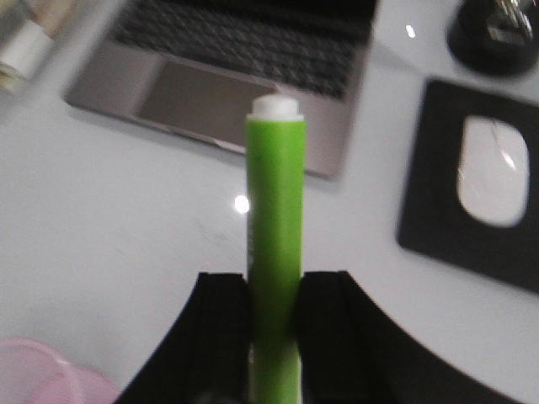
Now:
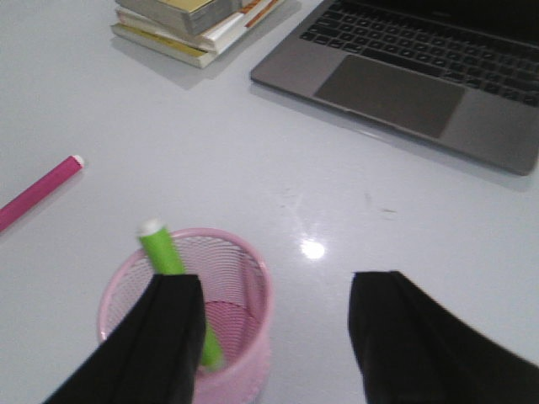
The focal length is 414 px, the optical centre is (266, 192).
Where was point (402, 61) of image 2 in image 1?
[221, 62]
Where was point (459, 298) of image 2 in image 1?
hidden
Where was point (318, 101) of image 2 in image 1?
[143, 123]
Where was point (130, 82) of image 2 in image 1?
out of view
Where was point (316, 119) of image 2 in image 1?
[142, 142]
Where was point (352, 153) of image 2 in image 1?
[180, 175]
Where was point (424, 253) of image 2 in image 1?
hidden
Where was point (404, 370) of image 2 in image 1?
on the gripper
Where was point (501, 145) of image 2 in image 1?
[310, 146]
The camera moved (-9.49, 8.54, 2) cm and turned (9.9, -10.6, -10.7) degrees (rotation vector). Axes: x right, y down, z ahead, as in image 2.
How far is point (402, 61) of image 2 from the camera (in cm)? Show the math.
Same point in image 1: (221, 62)
Lens distortion: small
Corrected for the turn = (221, 62) rotated by (-9.9, 10.6, 10.7) degrees = (315, 138)
Disparity in x = 315 - 402 = -87 px
Pixels from centre = 315 - 266 = 49 px
Depth = (focal length * move right - pixels from centre * move ahead) / disparity = (414 * (-9.49) - 49 * 2) / (-87) = (-3928.86 - 98) / (-87) = -4026.86 / (-87) = 46.3 cm
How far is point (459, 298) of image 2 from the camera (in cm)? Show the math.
Same point in image 1: hidden, so can't triangulate
Depth ≈ 31.0 cm
